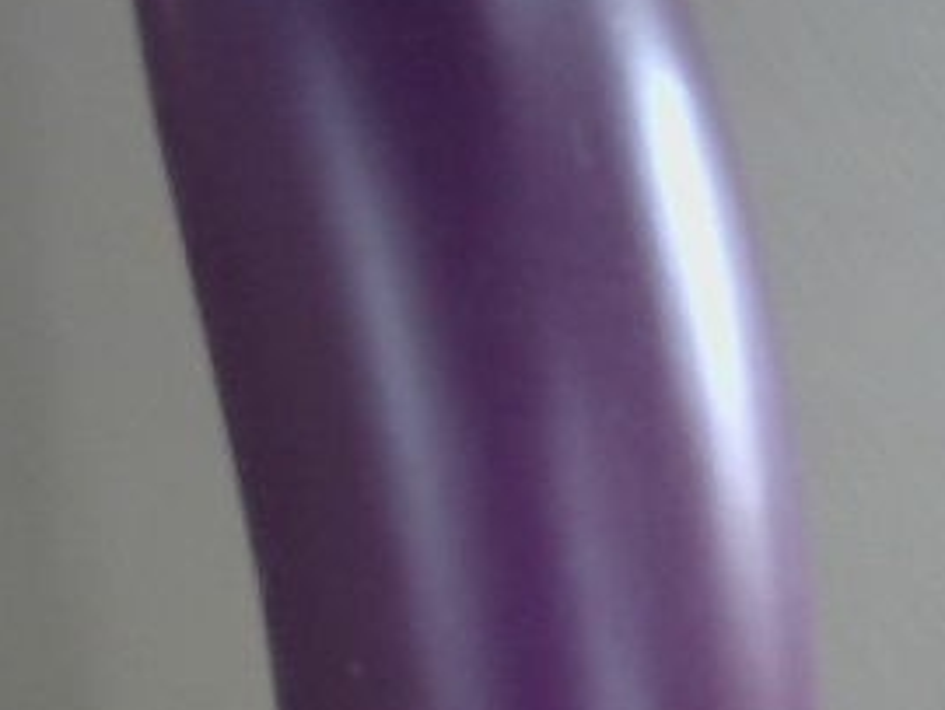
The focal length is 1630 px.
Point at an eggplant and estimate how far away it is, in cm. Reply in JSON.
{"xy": [467, 236], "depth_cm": 11.5}
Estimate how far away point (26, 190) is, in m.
0.279
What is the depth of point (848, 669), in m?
0.300
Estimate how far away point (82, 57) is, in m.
0.283
